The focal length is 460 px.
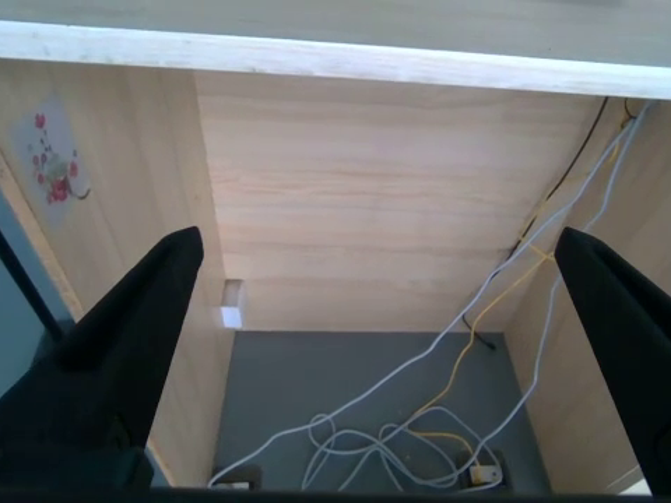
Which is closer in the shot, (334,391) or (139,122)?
(139,122)

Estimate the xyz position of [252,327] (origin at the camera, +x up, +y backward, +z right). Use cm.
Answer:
(-19.8, -122.5, -20.6)

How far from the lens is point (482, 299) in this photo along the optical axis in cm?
117.7

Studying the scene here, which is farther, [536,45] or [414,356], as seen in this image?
[414,356]

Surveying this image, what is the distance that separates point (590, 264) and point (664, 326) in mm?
24

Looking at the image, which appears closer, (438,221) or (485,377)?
(438,221)

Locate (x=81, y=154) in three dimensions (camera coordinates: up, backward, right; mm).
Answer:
(76, -384, -198)

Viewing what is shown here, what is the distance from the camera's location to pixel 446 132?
843 millimetres

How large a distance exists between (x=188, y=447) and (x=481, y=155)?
72.4cm

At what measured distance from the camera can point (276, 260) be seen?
1.05 m

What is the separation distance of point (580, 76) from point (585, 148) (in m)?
0.73

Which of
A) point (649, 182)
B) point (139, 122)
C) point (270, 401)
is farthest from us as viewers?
point (270, 401)

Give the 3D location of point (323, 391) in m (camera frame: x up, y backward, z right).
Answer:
(-0.342, -1.149, -0.023)

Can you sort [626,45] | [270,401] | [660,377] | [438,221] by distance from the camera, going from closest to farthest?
[660,377]
[626,45]
[438,221]
[270,401]

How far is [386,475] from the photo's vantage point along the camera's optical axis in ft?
3.40

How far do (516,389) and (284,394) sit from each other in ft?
1.90

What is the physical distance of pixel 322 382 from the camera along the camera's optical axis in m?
1.16

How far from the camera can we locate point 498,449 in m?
1.09

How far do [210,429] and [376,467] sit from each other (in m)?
0.37

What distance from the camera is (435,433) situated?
43.11 inches

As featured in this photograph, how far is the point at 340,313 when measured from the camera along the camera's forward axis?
1202mm

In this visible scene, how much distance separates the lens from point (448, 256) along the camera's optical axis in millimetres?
1067

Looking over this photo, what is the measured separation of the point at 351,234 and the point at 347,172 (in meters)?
0.16
